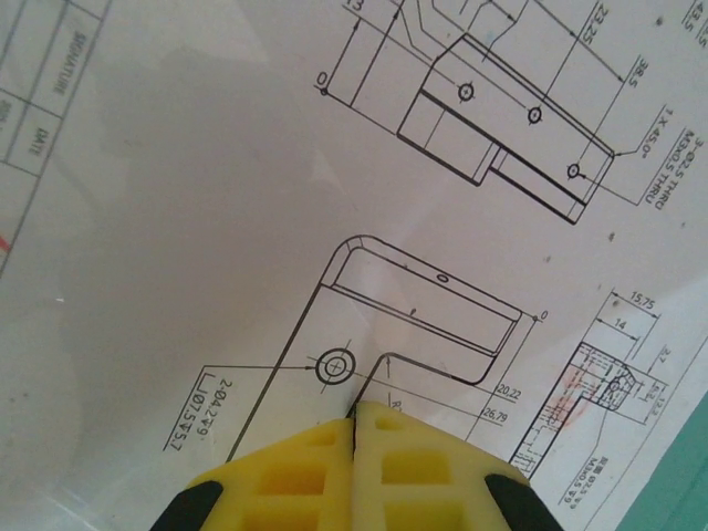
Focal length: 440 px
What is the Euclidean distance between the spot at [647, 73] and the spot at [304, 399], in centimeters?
Roughly 9.9 cm.
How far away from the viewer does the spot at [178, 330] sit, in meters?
The spot at [178, 330] sits about 0.080 m away.
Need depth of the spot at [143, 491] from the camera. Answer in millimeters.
Around 88 mm.
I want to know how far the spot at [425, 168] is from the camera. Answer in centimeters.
Estimated at 8.5 cm.
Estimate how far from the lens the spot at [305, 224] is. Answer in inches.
I'd say 3.2 in.
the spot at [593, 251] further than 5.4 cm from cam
yep
